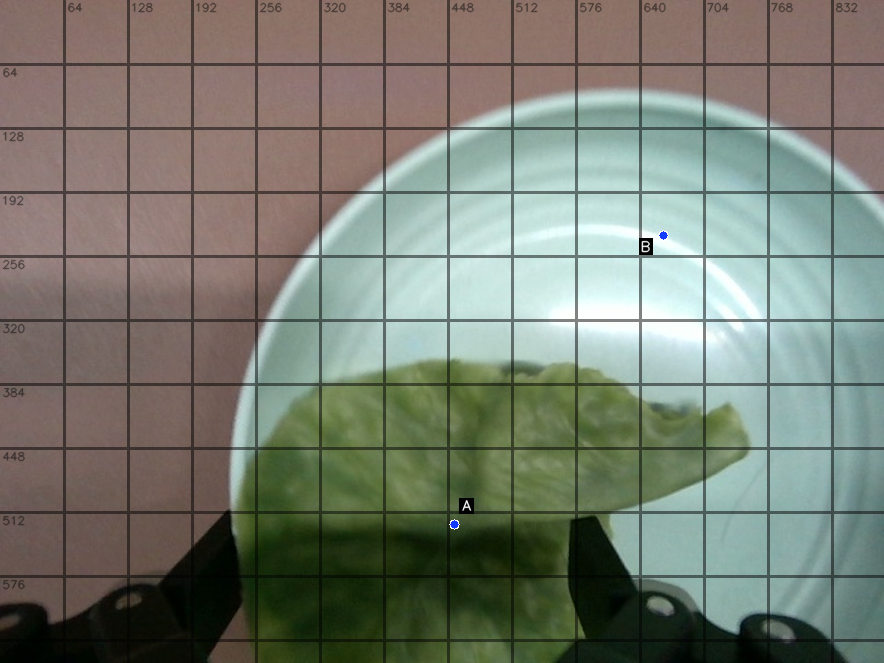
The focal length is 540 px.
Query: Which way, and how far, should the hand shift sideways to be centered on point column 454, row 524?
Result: right by 1.3 cm
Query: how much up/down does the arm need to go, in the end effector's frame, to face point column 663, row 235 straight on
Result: up by 9.3 cm
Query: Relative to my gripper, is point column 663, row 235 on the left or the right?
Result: right
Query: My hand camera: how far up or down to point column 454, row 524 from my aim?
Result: up by 1.0 cm
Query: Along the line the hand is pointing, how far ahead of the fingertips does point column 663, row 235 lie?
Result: about 0.6 cm
